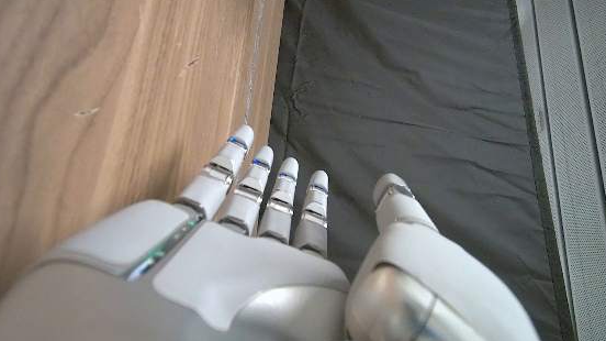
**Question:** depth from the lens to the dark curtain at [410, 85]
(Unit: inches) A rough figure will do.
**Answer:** Roughly 32 in.

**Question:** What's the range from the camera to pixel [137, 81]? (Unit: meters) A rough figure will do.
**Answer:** That's 0.14 m.

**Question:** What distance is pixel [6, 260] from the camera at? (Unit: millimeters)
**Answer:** Around 78 mm.

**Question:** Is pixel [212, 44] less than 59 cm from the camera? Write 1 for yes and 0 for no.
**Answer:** 1

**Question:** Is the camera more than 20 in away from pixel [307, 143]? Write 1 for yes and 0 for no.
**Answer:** 1

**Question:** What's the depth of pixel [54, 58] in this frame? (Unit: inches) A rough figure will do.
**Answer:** 4 in, roughly.

